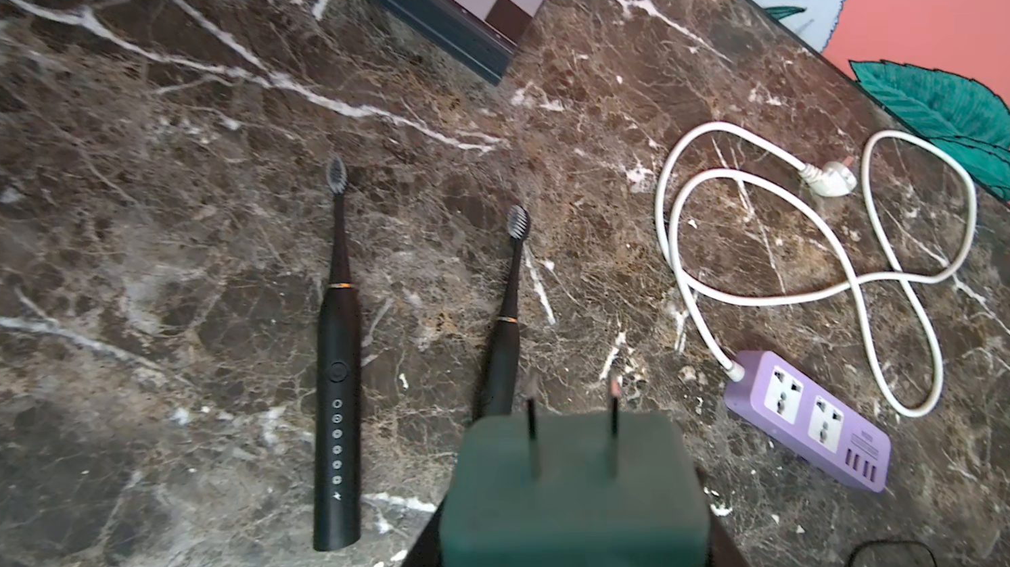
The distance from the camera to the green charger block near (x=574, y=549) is 0.07 m.
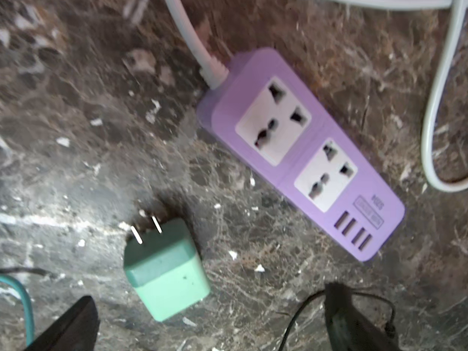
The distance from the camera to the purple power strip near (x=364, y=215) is 0.17 m.
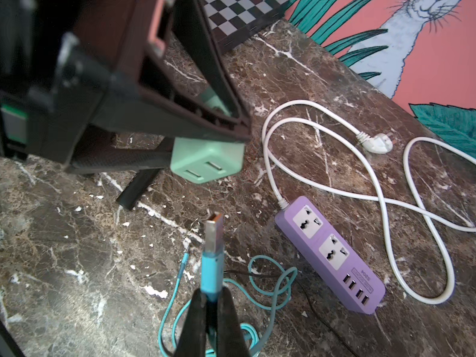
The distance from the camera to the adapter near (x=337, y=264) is 0.27 m.
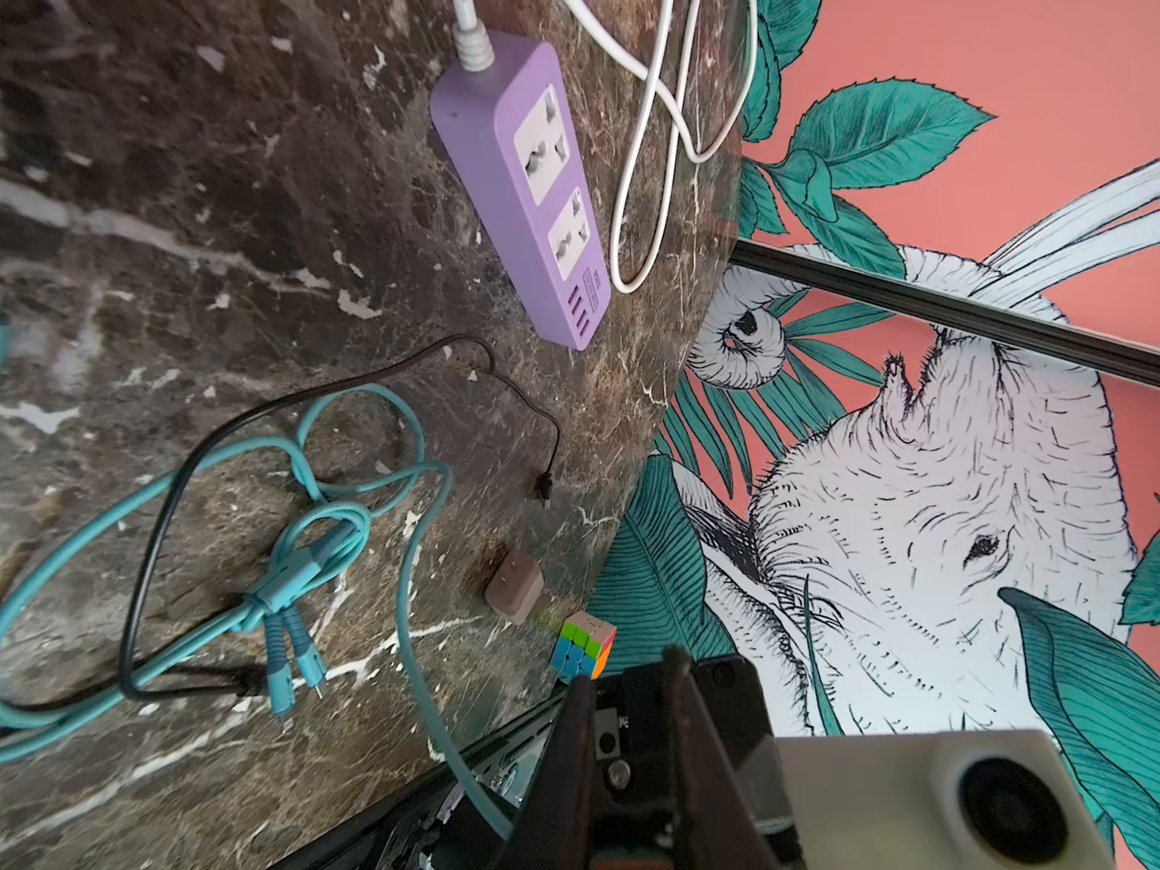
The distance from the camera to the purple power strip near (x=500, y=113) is 0.18 m.
